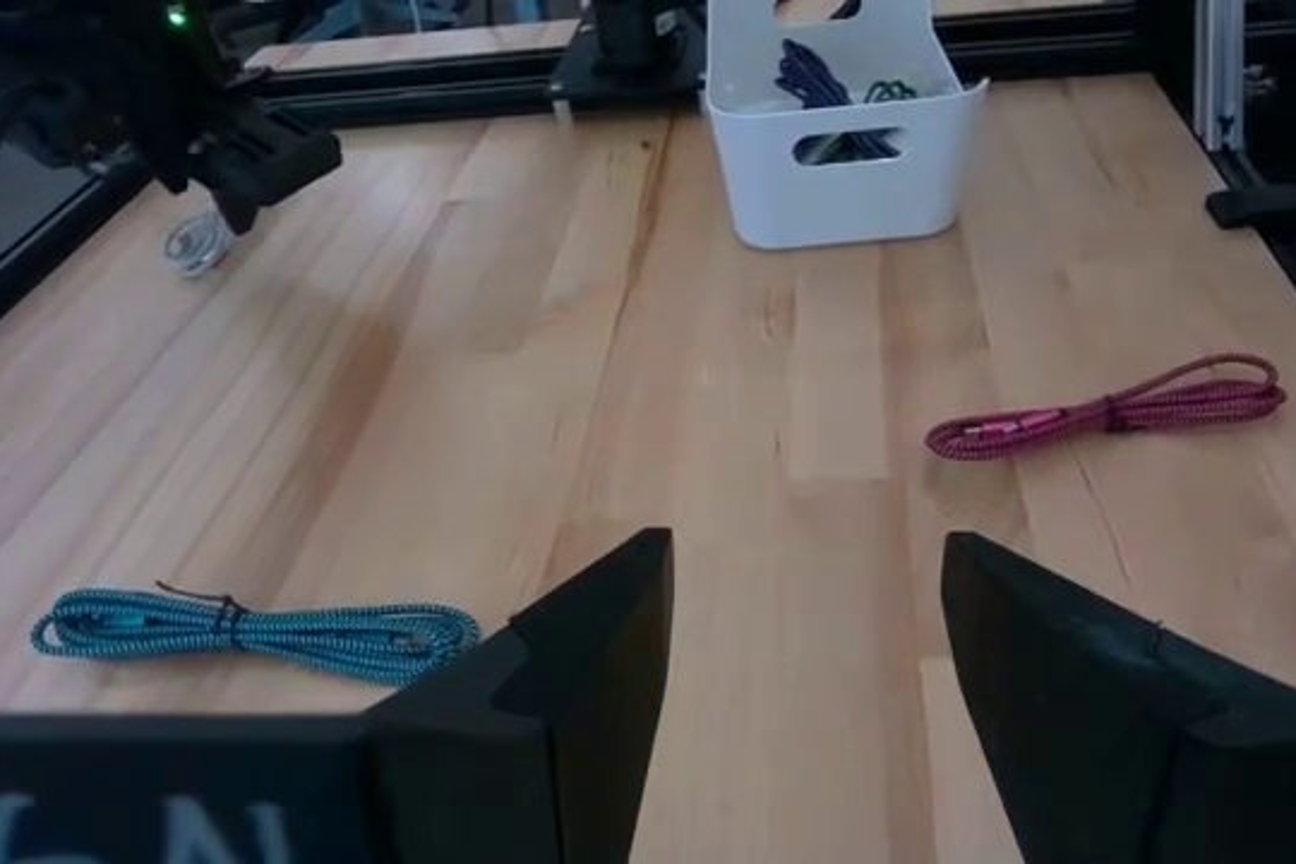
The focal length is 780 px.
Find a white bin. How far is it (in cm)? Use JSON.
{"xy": [848, 202], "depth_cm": 41.2}
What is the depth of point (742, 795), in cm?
24.1
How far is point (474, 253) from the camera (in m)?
0.463
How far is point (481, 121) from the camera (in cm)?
58.4
